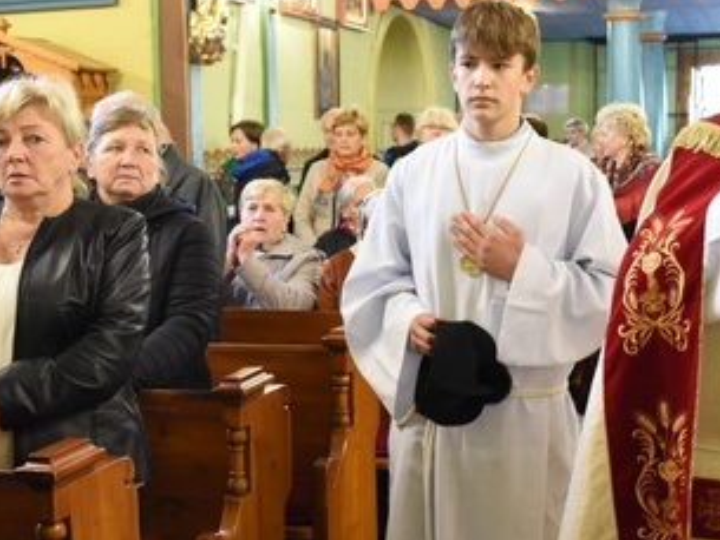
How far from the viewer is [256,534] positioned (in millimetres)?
3158

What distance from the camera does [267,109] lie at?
34.8 ft

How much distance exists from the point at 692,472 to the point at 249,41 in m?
8.50

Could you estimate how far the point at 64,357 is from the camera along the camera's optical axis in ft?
8.54

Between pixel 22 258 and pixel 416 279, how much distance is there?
34.9 inches

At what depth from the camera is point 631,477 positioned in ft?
7.53

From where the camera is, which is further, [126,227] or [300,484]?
[300,484]

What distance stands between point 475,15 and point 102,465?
1.24 meters

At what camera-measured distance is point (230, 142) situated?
986cm

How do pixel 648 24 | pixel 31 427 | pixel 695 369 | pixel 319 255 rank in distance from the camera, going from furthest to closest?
1. pixel 648 24
2. pixel 319 255
3. pixel 31 427
4. pixel 695 369

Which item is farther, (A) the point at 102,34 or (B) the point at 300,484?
(A) the point at 102,34

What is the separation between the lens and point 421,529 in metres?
2.98

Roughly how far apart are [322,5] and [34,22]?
145 inches

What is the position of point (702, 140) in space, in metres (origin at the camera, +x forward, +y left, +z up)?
(2.36, -0.61, 0.23)

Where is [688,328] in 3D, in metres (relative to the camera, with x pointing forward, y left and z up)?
(2.22, -0.55, -0.10)

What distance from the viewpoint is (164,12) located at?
8.73 meters

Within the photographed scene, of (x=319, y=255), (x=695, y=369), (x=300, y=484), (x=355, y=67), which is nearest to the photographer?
(x=695, y=369)

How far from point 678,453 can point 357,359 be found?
100 cm

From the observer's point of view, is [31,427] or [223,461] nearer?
[31,427]

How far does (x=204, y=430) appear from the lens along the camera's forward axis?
3.21 metres

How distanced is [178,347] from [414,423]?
2.26ft

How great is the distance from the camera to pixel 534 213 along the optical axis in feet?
9.65

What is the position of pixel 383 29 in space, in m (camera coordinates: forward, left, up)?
(14.32, -0.25, 2.58)
